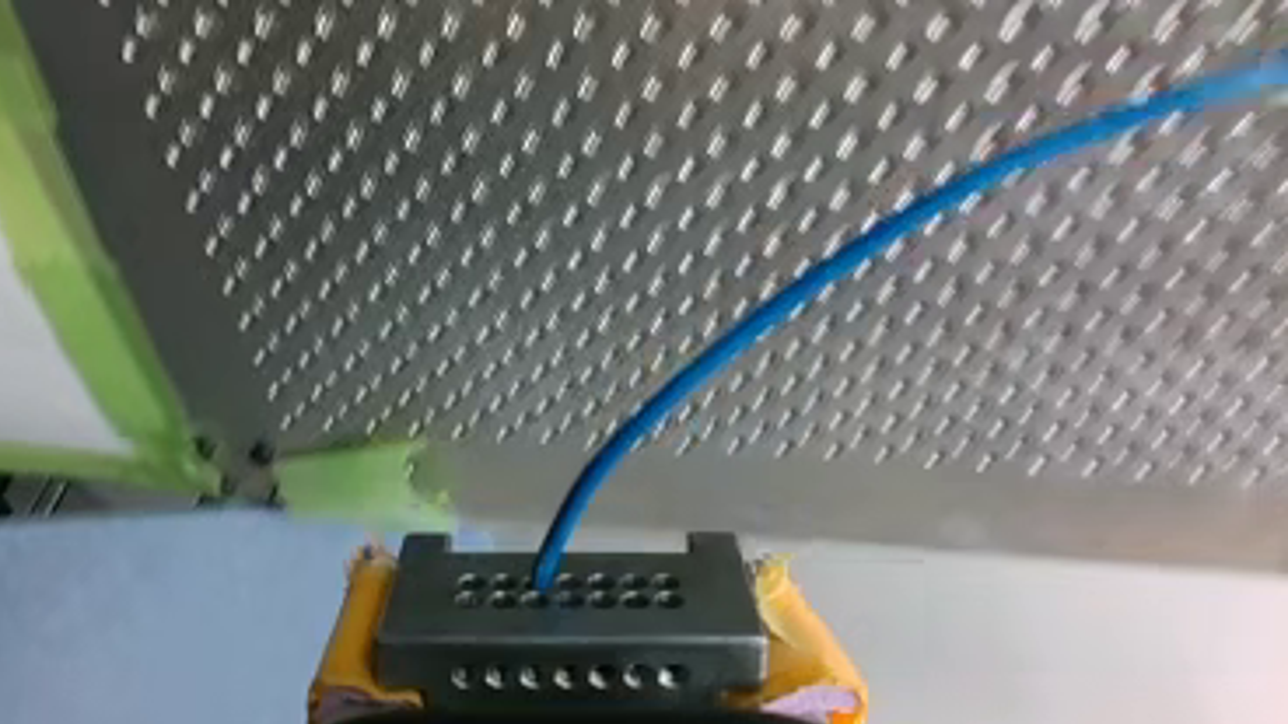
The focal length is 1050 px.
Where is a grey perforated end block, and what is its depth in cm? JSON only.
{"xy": [568, 613], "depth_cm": 11.2}
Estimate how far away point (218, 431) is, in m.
0.494
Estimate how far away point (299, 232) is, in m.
0.391
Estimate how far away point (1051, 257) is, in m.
0.349
